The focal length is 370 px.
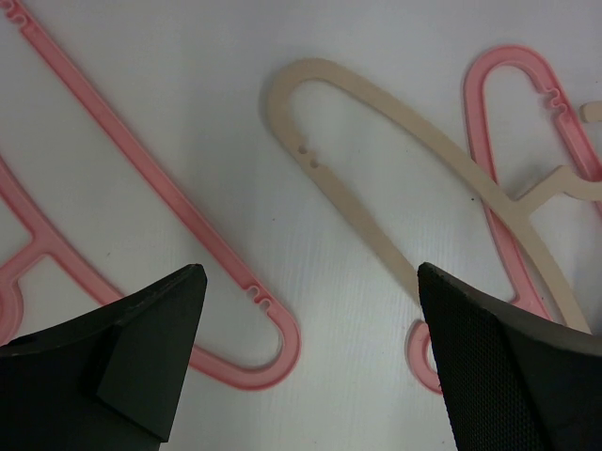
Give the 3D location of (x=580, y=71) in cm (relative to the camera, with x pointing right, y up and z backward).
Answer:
(24.1, 13.5, -31.8)

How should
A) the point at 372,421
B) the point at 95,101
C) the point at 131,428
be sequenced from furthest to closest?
the point at 372,421, the point at 95,101, the point at 131,428

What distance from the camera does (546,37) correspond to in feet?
1.036

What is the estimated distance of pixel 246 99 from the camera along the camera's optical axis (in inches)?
11.84

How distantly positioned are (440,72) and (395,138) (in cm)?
6.9

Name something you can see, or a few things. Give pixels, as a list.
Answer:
- gripped beige hanger [308, 156]

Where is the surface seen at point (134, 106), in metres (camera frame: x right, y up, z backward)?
(-0.138, 0.097, -0.295)

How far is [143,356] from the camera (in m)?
0.099

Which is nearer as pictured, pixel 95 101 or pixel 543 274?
pixel 95 101

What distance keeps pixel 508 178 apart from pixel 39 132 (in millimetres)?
391

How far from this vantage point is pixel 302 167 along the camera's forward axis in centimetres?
30.5

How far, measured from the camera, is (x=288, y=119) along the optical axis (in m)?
0.303

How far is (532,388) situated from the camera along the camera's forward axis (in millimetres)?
71

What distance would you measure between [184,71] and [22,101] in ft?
0.427

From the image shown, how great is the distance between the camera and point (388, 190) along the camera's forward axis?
31.0 centimetres

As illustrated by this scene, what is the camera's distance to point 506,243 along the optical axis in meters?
0.317

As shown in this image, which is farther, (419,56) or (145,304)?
(419,56)

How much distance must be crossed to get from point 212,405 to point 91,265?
152mm
